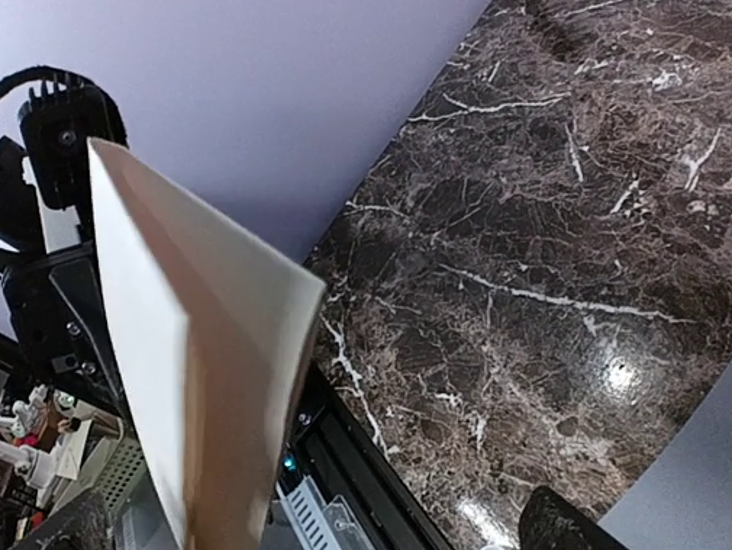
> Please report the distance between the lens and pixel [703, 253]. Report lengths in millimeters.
318 mm
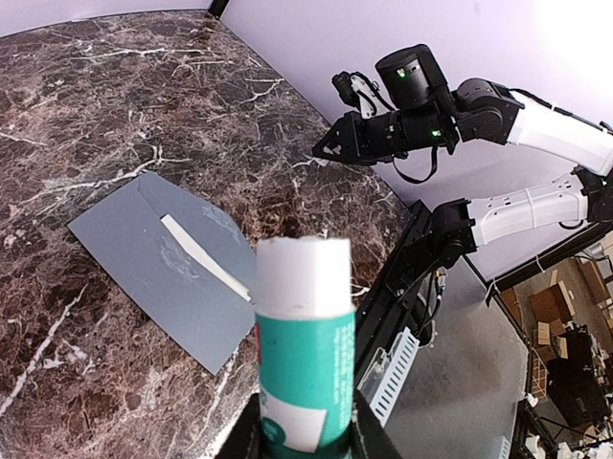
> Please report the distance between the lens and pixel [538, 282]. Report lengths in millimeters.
2937 mm
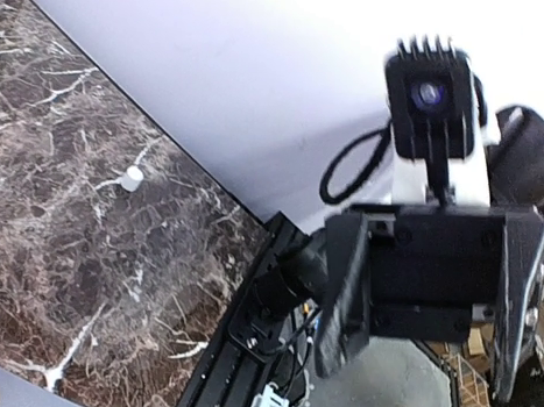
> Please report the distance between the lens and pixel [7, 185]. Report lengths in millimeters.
370 mm
